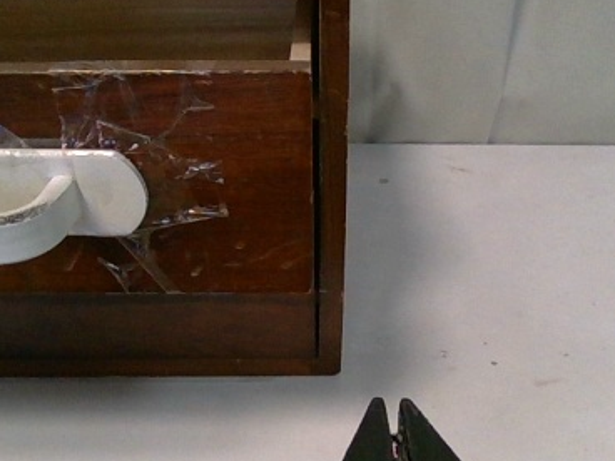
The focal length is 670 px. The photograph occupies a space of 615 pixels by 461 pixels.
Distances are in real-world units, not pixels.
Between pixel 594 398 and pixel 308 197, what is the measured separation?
0.723ft

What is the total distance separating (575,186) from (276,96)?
43.8cm

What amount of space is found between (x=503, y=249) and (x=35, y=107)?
368 mm

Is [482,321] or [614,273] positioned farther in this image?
[614,273]

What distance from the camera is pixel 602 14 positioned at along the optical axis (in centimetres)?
57.5

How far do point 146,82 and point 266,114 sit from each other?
3.8cm

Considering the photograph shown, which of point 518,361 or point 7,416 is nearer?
point 7,416

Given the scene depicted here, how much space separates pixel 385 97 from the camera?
0.624 meters

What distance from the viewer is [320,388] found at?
0.356 meters

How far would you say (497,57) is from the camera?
596 millimetres

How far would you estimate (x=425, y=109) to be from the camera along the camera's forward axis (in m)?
0.628

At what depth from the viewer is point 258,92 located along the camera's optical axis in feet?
0.692

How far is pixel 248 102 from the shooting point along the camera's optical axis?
8.34 inches

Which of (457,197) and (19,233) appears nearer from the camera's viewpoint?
(19,233)

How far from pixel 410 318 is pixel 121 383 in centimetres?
17.7

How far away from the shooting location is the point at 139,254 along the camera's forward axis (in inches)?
9.21

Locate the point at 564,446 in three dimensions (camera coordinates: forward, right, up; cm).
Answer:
(32.1, 12.7, -10.7)

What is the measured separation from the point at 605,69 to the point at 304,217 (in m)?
0.480

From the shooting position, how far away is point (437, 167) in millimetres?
611

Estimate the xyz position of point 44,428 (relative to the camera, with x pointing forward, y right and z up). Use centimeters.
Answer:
(33.2, -13.3, -10.0)

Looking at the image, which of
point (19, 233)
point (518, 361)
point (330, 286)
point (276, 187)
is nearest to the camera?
point (19, 233)

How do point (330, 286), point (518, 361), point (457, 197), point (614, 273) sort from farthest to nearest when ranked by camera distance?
point (457, 197)
point (614, 273)
point (518, 361)
point (330, 286)

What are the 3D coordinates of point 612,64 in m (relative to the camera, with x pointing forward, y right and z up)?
(0.600, 0.275, 0.150)
